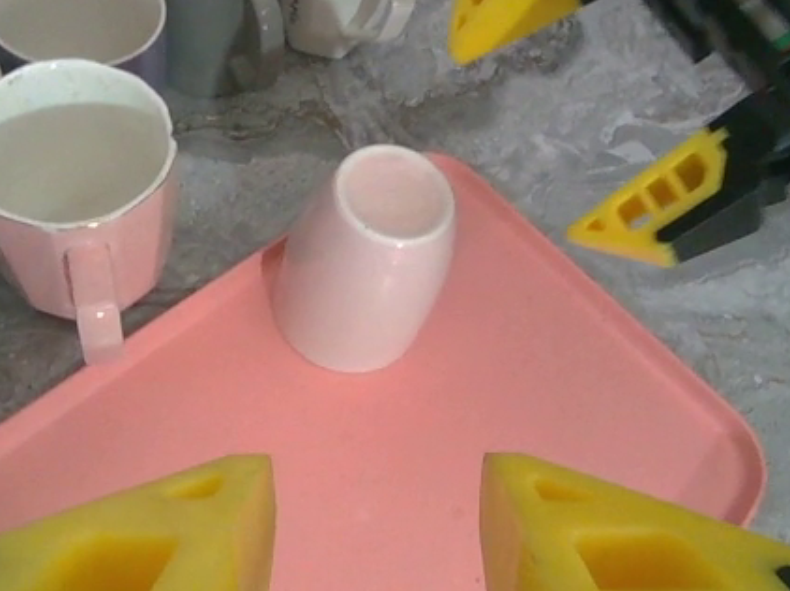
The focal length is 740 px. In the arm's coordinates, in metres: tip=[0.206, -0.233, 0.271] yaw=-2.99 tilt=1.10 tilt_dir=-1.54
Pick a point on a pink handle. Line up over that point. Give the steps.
Pink handle: pixel (88, 262)
Spot straight below the gripper: below the picture
Error right in the picture ≈ -0.076 m
Error up in the picture ≈ 0.121 m
Picture right, in the arm's axes = (cos(yaw), sin(yaw)) = (cos(-2.99), sin(-2.99)) = (-0.989, -0.151)
Picture up, in the arm's axes = (-sin(yaw), cos(yaw)) = (0.151, -0.989)
Move = error right × picture right + error up × picture up = -0.076 × (-0.989, -0.151) + 0.121 × (0.151, -0.989) = (0.093, -0.108) m
Target = tip + move = (0.206, -0.233) + (0.093, -0.108) = (0.299, -0.341) m
Distance to move = √(0.093² + (-0.108)²) = 0.143 m
Lined up before moving (within 0.02 m)? 0.143 ≥ 0.02, so no
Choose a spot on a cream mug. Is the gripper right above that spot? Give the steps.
Cream mug: pixel (64, 146)
Spot straight below the gripper: below the picture
Error right in the picture ≈ -0.103 m
Error up in the picture ≈ 0.189 m
Picture right, in the arm's axes = (cos(yaw), sin(yaw)) = (cos(-2.99), sin(-2.99)) = (-0.989, -0.151)
Picture up, in the arm's axes = (-sin(yaw), cos(yaw)) = (0.151, -0.989)
Move = error right × picture right + error up × picture up = -0.103 × (-0.989, -0.151) + 0.189 × (0.151, -0.989) = (0.130, -0.171) m
Target = tip + move = (0.206, -0.233) + (0.130, -0.171) = (0.336, -0.404) m
Distance to move = √(0.130² + (-0.171)²) = 0.215 m
Lined up (within 0.02 m)? 0.215 ≥ 0.02, so no
